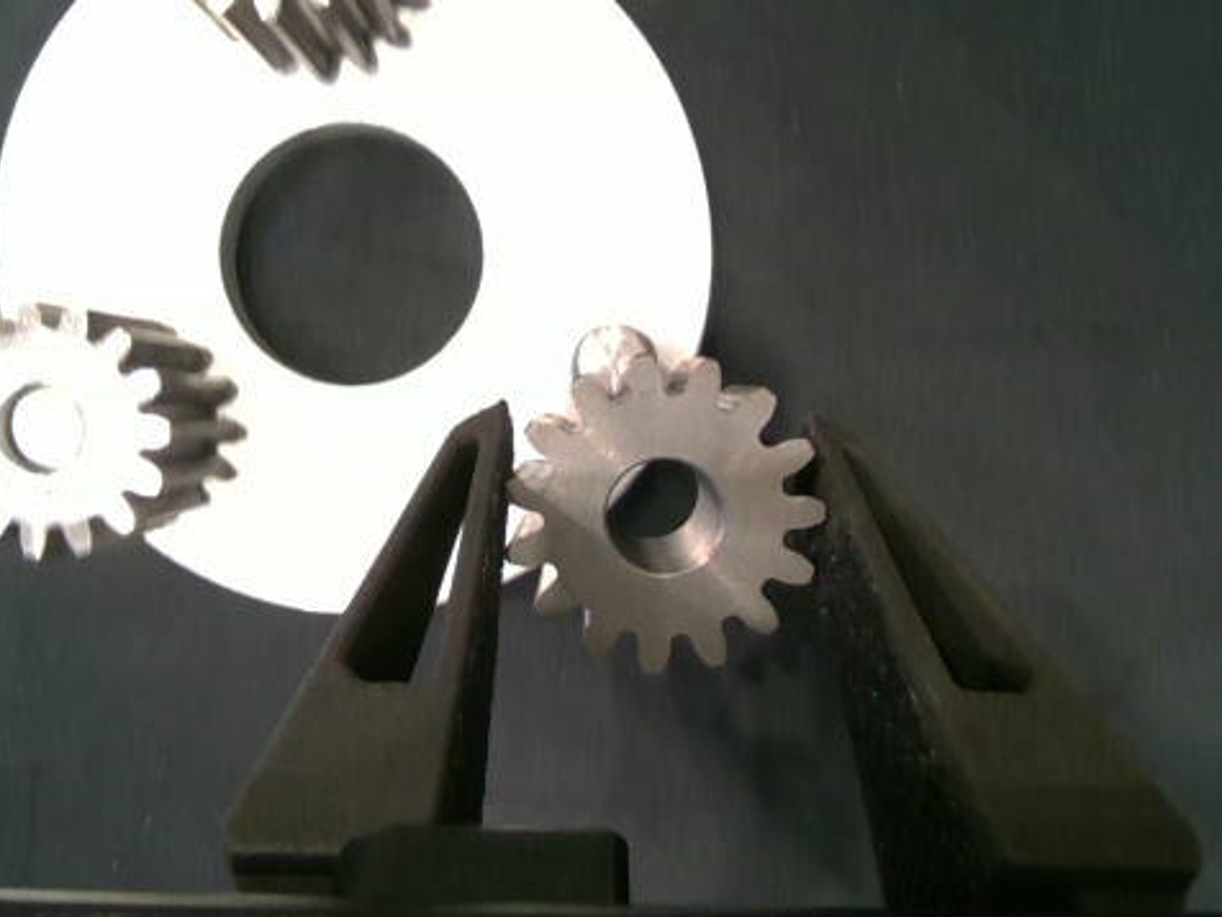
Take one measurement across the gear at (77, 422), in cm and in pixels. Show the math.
Physical size ~ 4.1 cm
Endpoints: (72, 312), (83, 553)
Size in the image = sqrt((83 - 72)**2 + (553 - 312)**2) = 241 px
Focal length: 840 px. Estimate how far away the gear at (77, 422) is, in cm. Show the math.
Distance = focal length * physical size / size in the image = 840 * 4.1 / 241 = 14.3 cm
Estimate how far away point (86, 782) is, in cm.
17.5
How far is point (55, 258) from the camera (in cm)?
15.7
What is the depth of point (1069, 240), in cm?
17.1
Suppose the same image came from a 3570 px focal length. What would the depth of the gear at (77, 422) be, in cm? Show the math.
Distance = focal length * physical size / size in the image = 3570 * 4.1 / 241 = 60.7 cm
